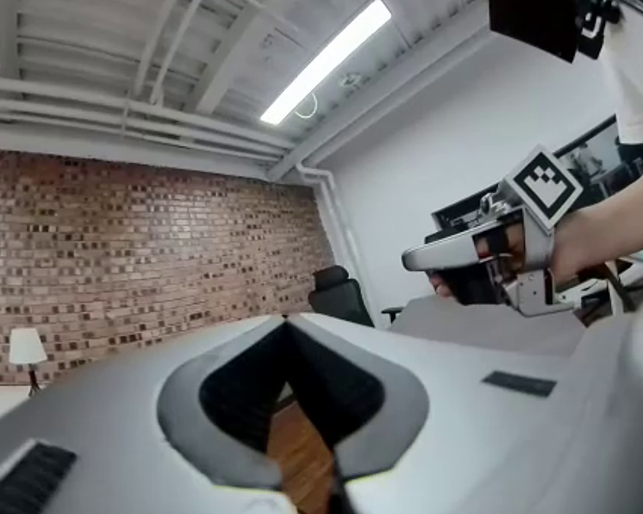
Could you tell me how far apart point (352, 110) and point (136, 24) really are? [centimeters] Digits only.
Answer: 188
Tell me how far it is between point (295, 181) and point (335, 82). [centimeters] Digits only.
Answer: 127
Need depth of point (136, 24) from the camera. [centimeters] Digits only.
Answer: 64
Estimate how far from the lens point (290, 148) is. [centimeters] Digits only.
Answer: 223
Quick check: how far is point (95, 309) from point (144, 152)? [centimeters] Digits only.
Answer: 130
